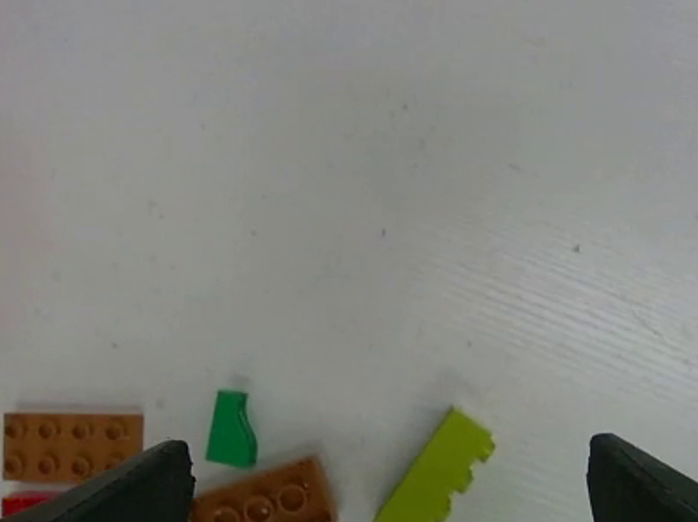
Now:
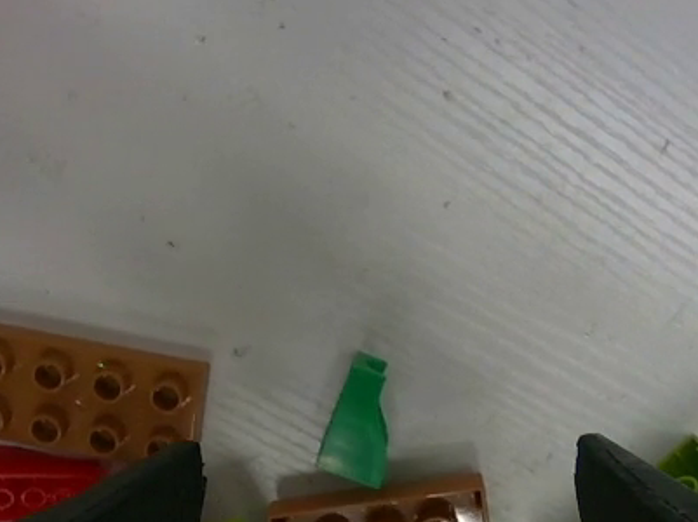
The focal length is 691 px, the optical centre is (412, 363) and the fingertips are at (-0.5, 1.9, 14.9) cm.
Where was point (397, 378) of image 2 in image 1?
[258, 400]
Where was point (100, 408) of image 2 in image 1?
[77, 448]
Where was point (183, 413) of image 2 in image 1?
[126, 444]
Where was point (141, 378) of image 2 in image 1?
[100, 426]
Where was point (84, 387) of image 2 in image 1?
[67, 437]
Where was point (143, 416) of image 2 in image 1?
[102, 449]
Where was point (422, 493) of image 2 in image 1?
[282, 473]
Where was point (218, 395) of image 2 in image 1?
[150, 435]
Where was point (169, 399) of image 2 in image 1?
[116, 435]
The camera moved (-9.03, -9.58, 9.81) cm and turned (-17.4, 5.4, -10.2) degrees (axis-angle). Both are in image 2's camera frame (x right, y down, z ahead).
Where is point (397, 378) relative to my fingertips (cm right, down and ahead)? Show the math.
Match in image 1: (258, 400)
Lens distortion: small
With the camera's turn undone = (258, 400) rotated by (17.4, -5.4, 10.2) degrees = (196, 149)
Disparity in y = 149 - 378 = -229 px
Pixels from centre = 149 - 363 = -214 px
Depth = (focal length × move down - pixels from centre × move ahead) / disparity = (691 × (-9.58) - (-214) × 9.81) / (-229) = (-6619.78 - (-2099.34)) / (-229) = -4520.44 / (-229) = 19.7 cm
Right of the camera = (x - centre x) × depth / focal length = (397 - 412) × 19.7 / 691 = -0.4 cm
Down from the camera = (y - centre y) × depth / focal length = (378 - 363) × 19.7 / 691 = 0.4 cm
Offset = (right, down, depth) - fingertips = (-0.4, 0.4, 19.7) - (-0.5, 1.9, 14.9) = (0.1, -1.5, 4.8) cm
Between the fingers? no
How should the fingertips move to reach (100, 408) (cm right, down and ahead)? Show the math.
Match in image 1: (77, 448)
Lens distortion: small
With the camera's turn undone = (77, 448) rotated by (17.4, -5.4, 10.2) degrees = (-8, 164)
Disparity in y = 164 - 408 = -244 px
Pixels from centre = 164 - 363 = -199 px
Depth = (focal length × move down - pixels from centre × move ahead) / disparity = (691 × (-9.58) - (-199) × 9.81) / (-244) = (-6619.78 - (-1952.19)) / (-244) = -4667.59 / (-244) = 19.1 cm
Right of the camera = (x - centre x) × depth / focal length = (100 - 412) × 19.1 / 691 = -8.6 cm
Down from the camera = (y - centre y) × depth / focal length = (408 - 363) × 19.1 / 691 = 1.2 cm
Offset = (right, down, depth) - fingertips = (-8.6, 1.2, 19.1) - (-0.5, 1.9, 14.9) = (-8.1, -0.7, 4.2) cm
Between the fingers? no
